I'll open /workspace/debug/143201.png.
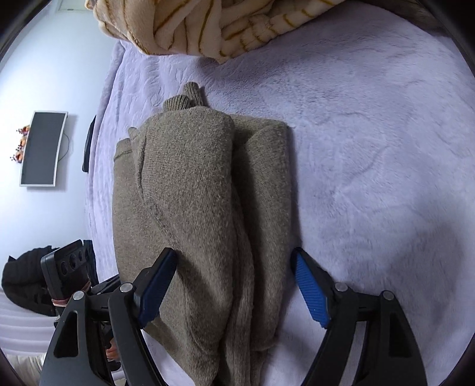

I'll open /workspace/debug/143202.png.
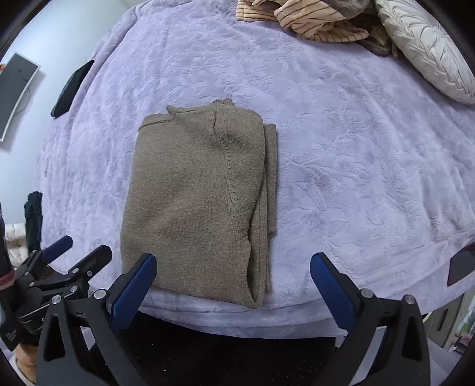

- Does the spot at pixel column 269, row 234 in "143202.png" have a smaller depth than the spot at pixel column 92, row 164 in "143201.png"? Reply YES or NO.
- YES
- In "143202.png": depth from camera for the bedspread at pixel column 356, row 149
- ~22.3 cm
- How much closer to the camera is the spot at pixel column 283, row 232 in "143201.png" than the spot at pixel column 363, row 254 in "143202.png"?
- 9.9 cm
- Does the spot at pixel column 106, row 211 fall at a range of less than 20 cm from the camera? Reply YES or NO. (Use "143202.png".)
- NO
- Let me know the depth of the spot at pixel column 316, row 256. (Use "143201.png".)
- ~9.2 cm
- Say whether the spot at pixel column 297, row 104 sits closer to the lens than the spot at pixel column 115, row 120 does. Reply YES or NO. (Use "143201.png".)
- YES
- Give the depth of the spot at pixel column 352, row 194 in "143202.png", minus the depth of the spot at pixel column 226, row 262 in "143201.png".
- 11.9 cm
